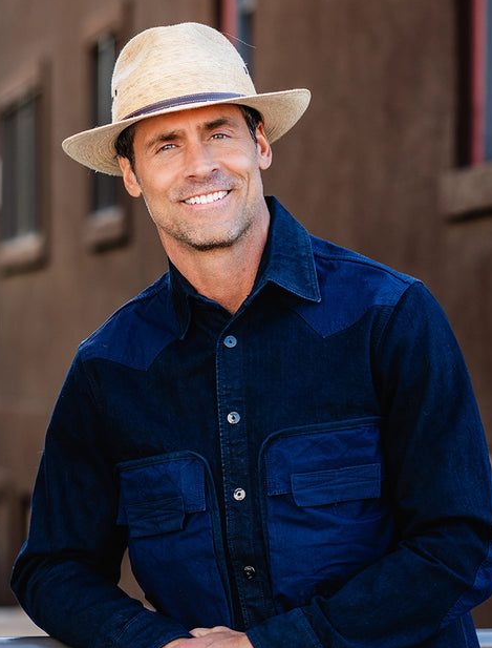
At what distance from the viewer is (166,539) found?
2.47 m

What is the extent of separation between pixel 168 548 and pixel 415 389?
544 millimetres

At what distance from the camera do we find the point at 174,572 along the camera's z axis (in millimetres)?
2459

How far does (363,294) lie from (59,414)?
638 millimetres

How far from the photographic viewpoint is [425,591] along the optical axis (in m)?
2.26

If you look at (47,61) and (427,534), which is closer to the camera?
(427,534)

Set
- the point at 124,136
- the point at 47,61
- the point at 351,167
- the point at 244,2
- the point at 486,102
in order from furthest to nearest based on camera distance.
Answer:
the point at 47,61 > the point at 244,2 > the point at 351,167 > the point at 486,102 > the point at 124,136

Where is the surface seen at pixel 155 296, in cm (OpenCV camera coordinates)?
(-18, -5, 267)

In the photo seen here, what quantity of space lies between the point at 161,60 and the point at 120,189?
10.1 meters

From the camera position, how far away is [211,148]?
260cm

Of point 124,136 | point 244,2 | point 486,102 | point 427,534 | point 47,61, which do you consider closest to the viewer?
point 427,534

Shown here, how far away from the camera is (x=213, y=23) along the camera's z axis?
10.7 m

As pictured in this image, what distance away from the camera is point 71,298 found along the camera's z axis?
566 inches

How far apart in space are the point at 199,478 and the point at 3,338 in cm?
1528

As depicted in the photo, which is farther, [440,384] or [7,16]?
[7,16]

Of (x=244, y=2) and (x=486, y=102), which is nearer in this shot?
(x=486, y=102)

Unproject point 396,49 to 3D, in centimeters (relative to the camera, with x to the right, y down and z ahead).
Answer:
(85, -154, 768)

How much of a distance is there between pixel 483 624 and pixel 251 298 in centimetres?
474

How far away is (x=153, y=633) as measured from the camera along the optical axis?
7.89 ft

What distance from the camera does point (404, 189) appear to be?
24.9ft

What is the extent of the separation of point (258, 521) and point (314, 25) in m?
6.80

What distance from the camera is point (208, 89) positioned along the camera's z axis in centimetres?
256

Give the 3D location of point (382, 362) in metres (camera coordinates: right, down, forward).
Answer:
(0.24, 0.07, 2.37)
